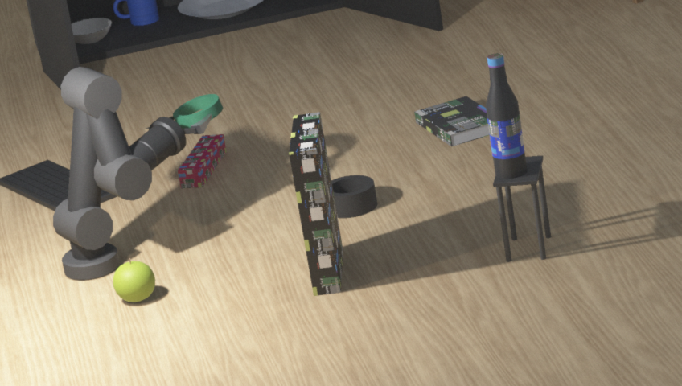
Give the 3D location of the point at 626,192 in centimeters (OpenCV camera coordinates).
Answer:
(55.7, -0.1, 487.7)

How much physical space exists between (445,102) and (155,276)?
883 mm

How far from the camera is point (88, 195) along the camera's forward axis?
484.8 centimetres

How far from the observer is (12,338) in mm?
4686

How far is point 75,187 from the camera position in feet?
15.91

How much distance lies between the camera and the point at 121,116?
571.7cm

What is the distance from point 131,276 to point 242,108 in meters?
1.00

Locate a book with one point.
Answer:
(455, 121)

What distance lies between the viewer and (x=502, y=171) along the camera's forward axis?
4.60 metres

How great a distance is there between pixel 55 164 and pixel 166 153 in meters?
0.63

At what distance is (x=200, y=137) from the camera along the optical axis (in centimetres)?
539.2

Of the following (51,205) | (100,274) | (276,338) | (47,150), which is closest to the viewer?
(276,338)

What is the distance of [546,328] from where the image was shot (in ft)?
14.38

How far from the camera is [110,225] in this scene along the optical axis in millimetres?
4876

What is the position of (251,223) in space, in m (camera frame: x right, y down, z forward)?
(-0.180, 0.061, 5.022)

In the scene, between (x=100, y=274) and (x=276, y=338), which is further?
(x=100, y=274)

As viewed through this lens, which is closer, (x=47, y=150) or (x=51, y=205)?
(x=51, y=205)

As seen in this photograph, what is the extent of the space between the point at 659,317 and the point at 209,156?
128.9 cm
